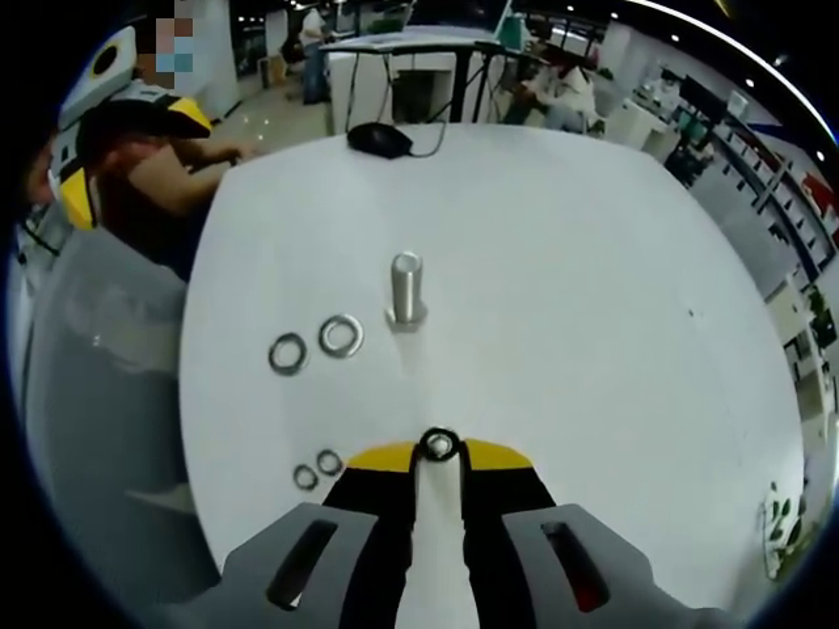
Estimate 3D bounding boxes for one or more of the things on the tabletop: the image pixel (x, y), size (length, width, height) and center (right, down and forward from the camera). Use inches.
silver metal bolt: [408, 311]; [1.0, 0.8, 2.7]; [-0.3, -0.4, 7.6] in

